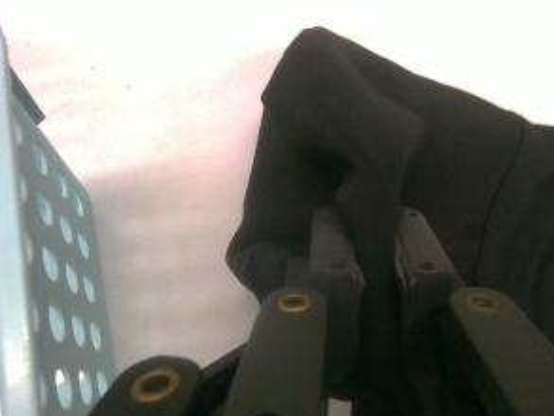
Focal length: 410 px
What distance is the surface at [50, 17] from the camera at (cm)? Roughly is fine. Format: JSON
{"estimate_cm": 20}
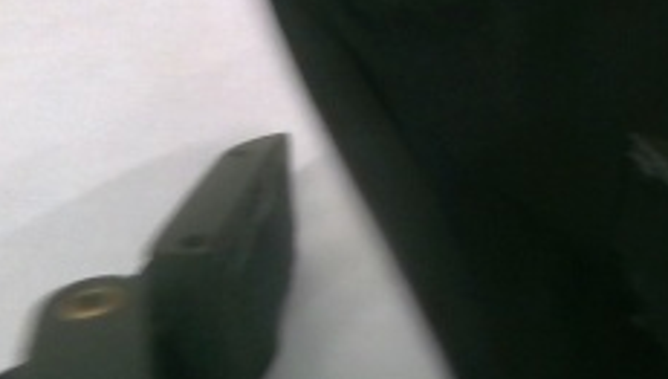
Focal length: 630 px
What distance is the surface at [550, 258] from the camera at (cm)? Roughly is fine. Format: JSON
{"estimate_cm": 10}
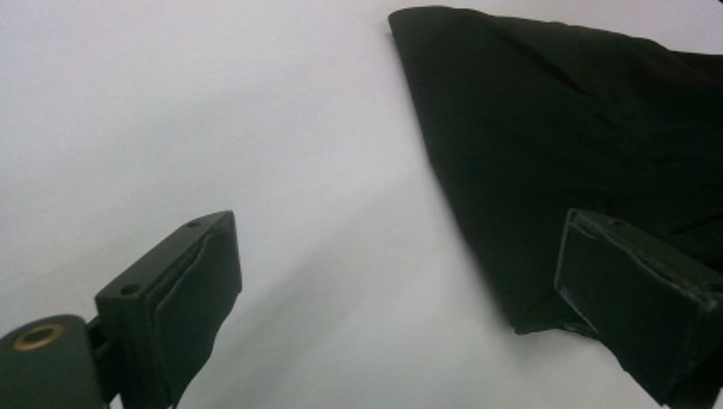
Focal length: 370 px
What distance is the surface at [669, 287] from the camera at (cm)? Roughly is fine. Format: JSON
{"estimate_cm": 7}
